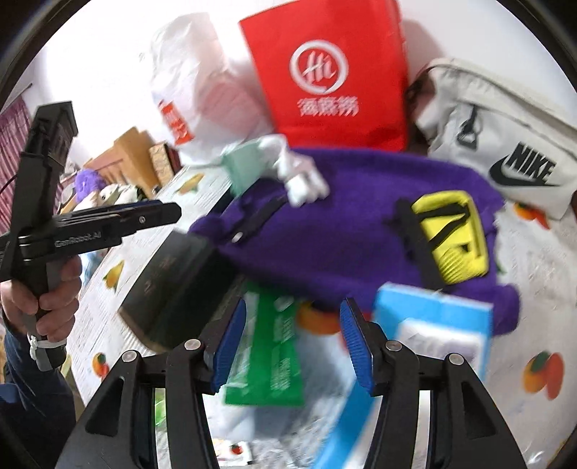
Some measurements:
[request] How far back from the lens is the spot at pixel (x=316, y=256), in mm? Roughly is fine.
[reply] 234
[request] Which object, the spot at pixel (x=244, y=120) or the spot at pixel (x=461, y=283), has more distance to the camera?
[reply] spot at pixel (x=244, y=120)
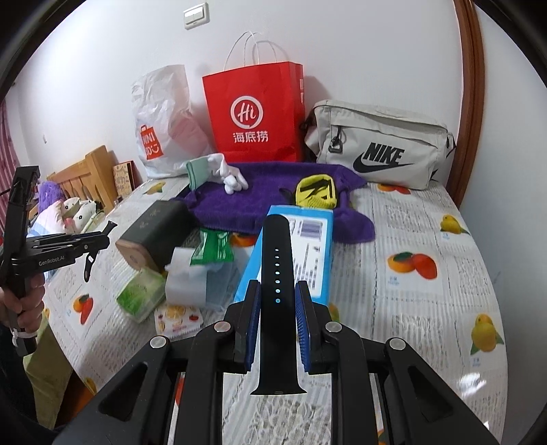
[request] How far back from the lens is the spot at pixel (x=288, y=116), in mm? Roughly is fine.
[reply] 430
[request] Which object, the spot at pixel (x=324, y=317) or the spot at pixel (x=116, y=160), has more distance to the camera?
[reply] spot at pixel (x=116, y=160)
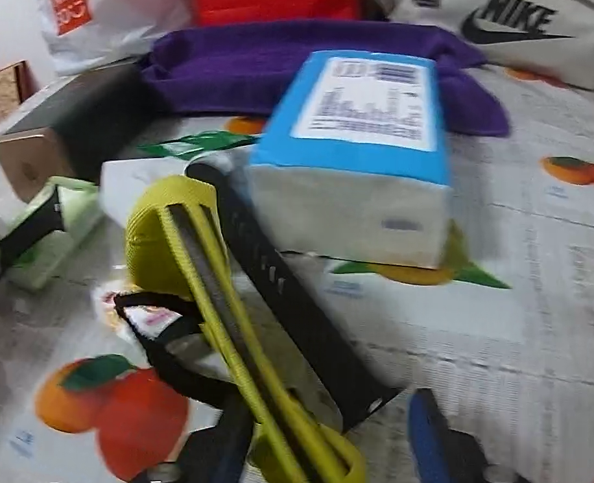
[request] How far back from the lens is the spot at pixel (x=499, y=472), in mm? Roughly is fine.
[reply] 66
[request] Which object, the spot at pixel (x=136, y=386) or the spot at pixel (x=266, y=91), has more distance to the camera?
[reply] spot at pixel (x=266, y=91)
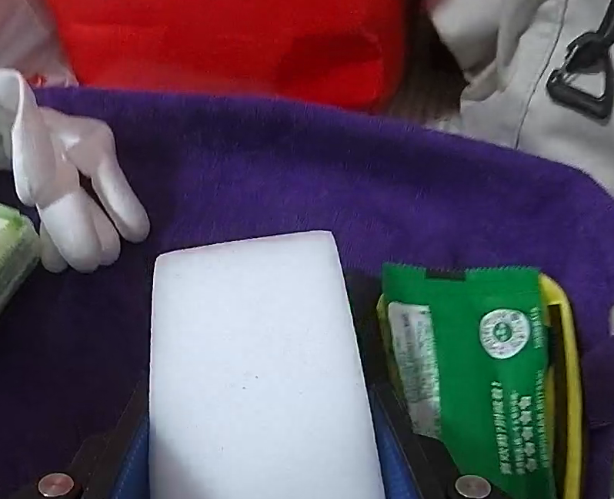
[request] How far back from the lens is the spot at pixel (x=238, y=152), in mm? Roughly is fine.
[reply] 232
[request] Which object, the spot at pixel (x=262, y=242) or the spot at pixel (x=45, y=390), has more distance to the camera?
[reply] spot at pixel (x=45, y=390)
